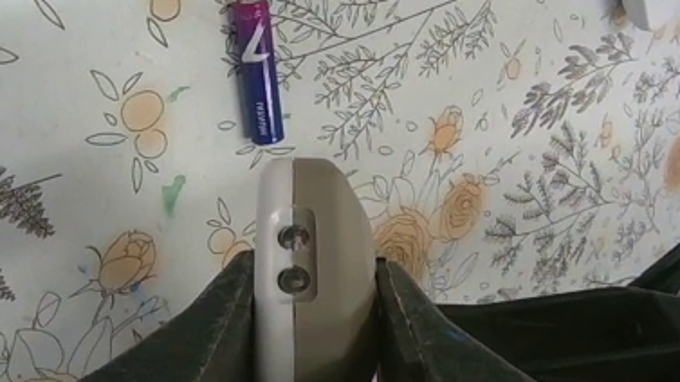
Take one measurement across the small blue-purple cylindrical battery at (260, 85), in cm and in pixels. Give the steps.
Physical size ≈ 4.2 cm
Endpoints: (249, 2), (268, 143)
Size in the image = √((268 - 249)² + (143 - 2)²) = 142 px
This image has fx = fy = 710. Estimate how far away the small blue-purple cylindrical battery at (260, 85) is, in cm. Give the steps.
Depth = focal length · physical size / size in the image = 710 · 4.2 / 142 = 21.0 cm
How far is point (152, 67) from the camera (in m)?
0.194
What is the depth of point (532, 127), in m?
0.325
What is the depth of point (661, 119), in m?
0.414
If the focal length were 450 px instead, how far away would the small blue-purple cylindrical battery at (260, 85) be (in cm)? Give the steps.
Depth = focal length · physical size / size in the image = 450 · 4.2 / 142 = 13.3 cm
